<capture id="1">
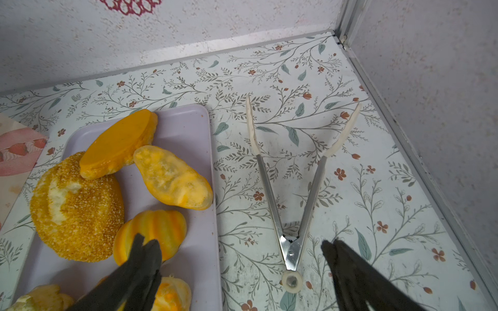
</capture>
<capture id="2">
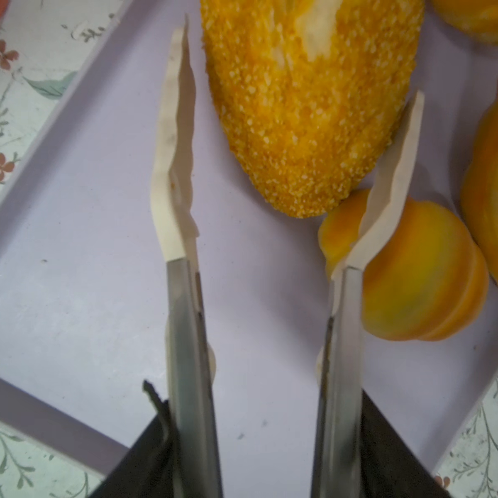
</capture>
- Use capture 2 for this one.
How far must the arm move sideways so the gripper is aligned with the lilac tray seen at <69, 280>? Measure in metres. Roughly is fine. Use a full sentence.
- In the left-right direction, the lilac tray seen at <69, 280> is displaced from the claw by 0.10m to the left.
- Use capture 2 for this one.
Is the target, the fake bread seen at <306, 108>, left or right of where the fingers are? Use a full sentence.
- Measured against the claw, the fake bread seen at <306, 108> lies right.
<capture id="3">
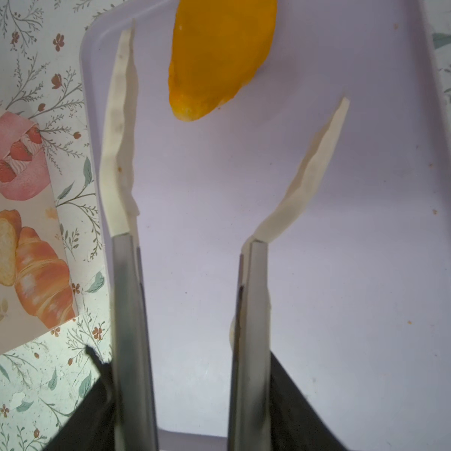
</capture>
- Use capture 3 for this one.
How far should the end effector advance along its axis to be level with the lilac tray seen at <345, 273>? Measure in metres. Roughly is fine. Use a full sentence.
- Along the gripper's pointing direction, the lilac tray seen at <345, 273> lies ahead of the fingertips by 0.09m.
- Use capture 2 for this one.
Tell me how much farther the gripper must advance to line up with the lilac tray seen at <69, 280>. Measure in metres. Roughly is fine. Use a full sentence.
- The fingertips would come level with the lilac tray seen at <69, 280> after a forward move of 0.06m.
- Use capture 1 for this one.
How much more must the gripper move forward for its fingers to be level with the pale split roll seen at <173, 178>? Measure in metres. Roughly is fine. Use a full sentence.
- The remaining forward travel before the fingers are even with the pale split roll seen at <173, 178> is 0.14m.
